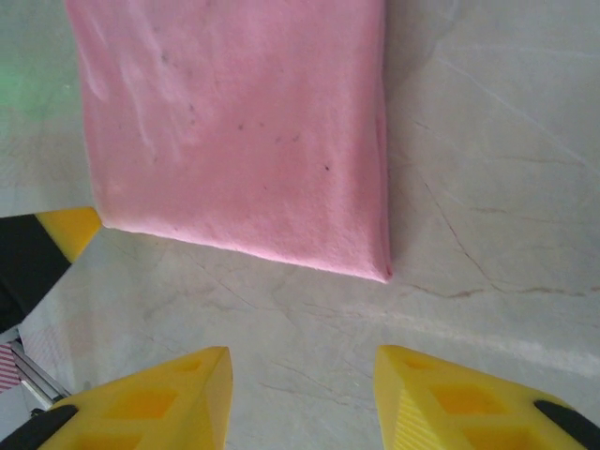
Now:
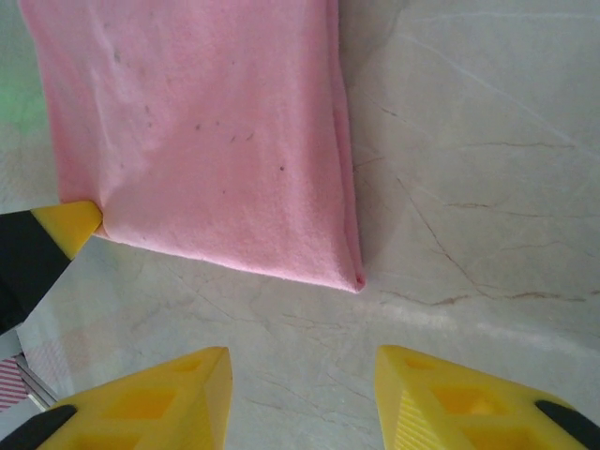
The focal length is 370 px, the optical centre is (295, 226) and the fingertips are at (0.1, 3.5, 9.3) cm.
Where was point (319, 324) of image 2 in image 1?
[339, 313]
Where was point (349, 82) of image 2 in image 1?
[388, 97]
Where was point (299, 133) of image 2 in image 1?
[347, 137]
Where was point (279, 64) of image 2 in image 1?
[332, 75]
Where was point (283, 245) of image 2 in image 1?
[321, 237]
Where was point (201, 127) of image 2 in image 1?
[245, 127]
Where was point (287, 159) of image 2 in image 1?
[333, 160]
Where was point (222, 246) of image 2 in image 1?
[259, 237]
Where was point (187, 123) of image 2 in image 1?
[231, 123]
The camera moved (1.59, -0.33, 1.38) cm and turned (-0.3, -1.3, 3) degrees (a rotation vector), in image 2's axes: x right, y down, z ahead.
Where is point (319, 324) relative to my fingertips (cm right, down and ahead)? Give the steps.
Same point in image 1: (339, 313)
Lens distortion: small
Corrected for the turn = (339, 313) rotated by (0.3, 1.3, -3) degrees = (352, 309)
Shift in x = 352 − 319 = 33 px
Pixels from centre = 352 − 295 = 57 px
Depth = (focal length × move right − pixels from centre × move ahead) / shift = (370 × 1.59 − 57 × 1.38) / 33 = (588.3 − 78.66) / 33 = 509.64 / 33 = 15.4 cm
Right of the camera = (x − centre x) × depth / focal length = (319 − 295) × 15.4 / 370 = 1.0 cm
Down from the camera = (y − centre y) × depth / focal length = (324 − 226) × 15.4 / 370 = 4.1 cm
Offset = (right, down, depth) − fingertips = (1.0, 4.1, 15.4) − (0.1, 3.5, 9.3) = (0.9, 0.6, 6.1) cm
Would the fingertips close on that exact spot? no
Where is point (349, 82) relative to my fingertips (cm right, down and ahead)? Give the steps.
Same point in image 1: (388, 97)
Lens distortion: small
Corrected for the turn = (388, 97) rotated by (0.3, 1.3, -3) degrees = (390, 89)
Shift in x = 390 − 349 = 41 px
Pixels from centre = 390 − 295 = 95 px
Depth = (focal length × move right − pixels from centre × move ahead) / shift = (370 × 1.59 − 95 × 1.38) / 41 = (588.3 − 131.1) / 41 = 457.2 / 41 = 11.2 cm
Right of the camera = (x − centre x) × depth / focal length = (349 − 295) × 11.2 / 370 = 1.6 cm
Down from the camera = (y − centre y) × depth / focal length = (82 − 226) × 11.2 / 370 = -4.4 cm
Offset = (right, down, depth) − fingertips = (1.6, -4.4, 11.2) − (0.1, 3.5, 9.3) = (1.5, -7.9, 1.9) cm
Would the fingertips close on that exact spot? no
